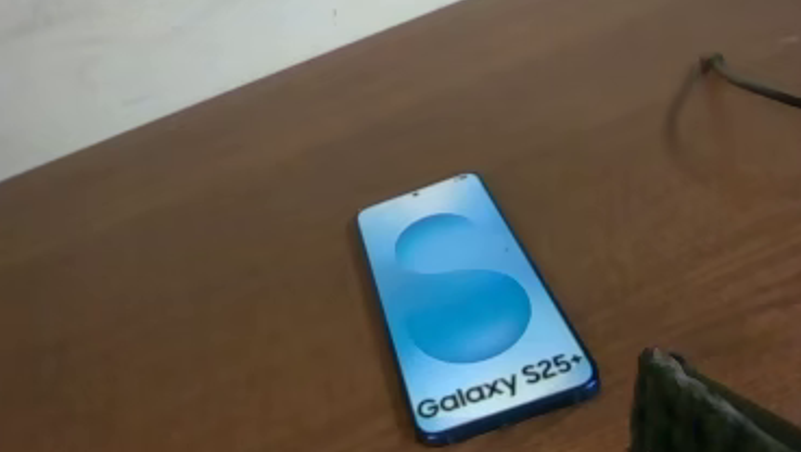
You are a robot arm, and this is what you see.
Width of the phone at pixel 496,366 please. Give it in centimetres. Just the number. 7.4
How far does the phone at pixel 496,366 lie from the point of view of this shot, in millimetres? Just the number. 290
